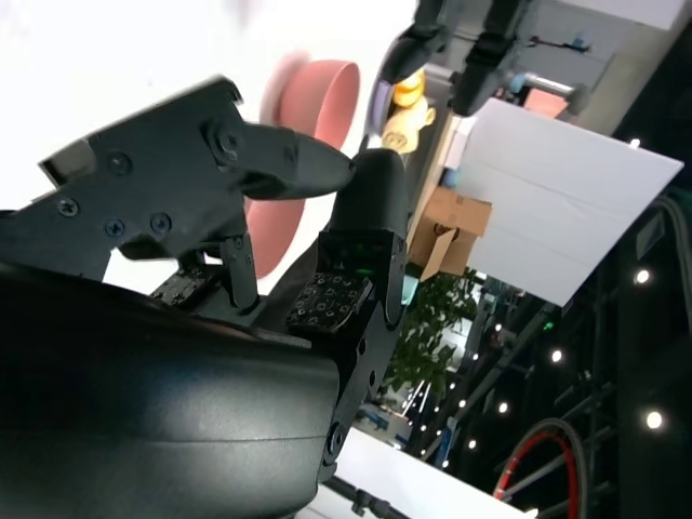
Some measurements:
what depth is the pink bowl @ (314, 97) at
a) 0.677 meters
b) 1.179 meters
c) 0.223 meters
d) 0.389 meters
d)
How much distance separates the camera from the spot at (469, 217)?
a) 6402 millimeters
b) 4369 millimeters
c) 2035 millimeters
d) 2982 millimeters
c)
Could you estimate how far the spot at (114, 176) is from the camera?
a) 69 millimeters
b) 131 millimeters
a)
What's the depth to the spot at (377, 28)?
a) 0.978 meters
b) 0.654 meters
b)
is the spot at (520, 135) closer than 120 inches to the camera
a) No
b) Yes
b)
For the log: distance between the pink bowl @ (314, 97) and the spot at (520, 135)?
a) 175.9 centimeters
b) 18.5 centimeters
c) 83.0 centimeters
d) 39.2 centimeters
a)
